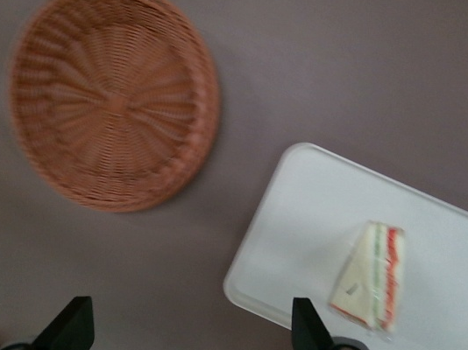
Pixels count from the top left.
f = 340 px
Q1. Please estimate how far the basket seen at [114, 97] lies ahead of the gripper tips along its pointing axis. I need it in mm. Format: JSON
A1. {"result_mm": 347}

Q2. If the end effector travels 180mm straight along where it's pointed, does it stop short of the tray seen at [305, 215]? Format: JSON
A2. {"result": true}

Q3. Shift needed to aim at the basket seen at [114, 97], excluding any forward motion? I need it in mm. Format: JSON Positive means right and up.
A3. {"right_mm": -137, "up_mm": 133}

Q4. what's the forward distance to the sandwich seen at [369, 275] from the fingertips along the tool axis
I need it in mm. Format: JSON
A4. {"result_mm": 310}

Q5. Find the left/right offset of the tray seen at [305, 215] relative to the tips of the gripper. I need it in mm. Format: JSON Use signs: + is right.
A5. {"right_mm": 135}

